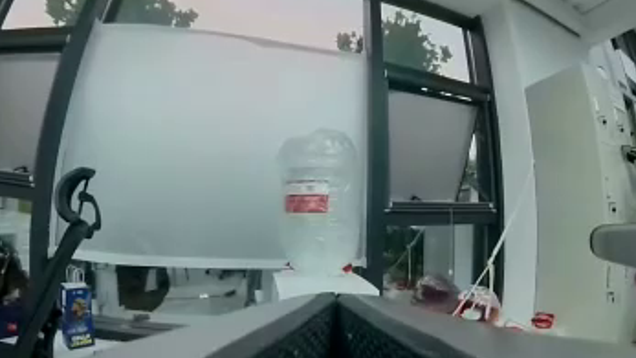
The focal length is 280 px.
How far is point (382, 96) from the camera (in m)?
1.523
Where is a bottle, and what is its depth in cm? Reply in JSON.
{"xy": [319, 164], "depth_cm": 82.6}
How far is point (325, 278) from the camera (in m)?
0.810
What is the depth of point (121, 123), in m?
1.180
